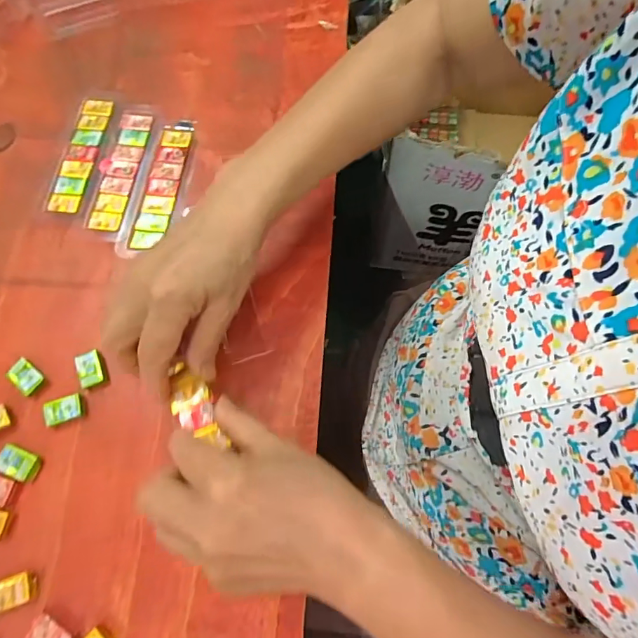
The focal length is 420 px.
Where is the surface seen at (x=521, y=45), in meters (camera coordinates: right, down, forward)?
(0.118, -0.158, 0.246)

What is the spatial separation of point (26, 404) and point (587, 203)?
373 mm

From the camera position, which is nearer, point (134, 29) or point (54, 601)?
point (54, 601)

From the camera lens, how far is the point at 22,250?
34.9 centimetres

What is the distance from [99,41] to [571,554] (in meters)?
0.556

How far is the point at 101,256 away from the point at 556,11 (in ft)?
1.117

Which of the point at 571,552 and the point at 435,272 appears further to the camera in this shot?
the point at 435,272

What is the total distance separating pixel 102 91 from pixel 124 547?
0.390 metres

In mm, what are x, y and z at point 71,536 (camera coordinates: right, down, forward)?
(-166, 146, 284)

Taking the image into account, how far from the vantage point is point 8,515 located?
0.281 metres

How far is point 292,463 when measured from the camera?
222 millimetres

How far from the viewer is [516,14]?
23.4cm

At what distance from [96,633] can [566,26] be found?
43.9cm

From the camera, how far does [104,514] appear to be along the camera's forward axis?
0.291m

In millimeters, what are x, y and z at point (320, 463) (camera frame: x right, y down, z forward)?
(1, 79, 230)

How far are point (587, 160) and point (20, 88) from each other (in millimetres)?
480

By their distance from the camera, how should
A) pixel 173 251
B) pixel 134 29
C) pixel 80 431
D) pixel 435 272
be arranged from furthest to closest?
pixel 435 272 > pixel 134 29 > pixel 80 431 > pixel 173 251

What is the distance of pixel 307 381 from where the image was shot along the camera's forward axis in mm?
315

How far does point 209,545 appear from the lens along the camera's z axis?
0.642 feet

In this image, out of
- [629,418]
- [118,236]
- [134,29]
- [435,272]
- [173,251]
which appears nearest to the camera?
[629,418]

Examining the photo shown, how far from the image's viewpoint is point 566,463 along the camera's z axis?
0.640 ft

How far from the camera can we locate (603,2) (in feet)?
0.647

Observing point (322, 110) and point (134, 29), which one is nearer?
point (322, 110)
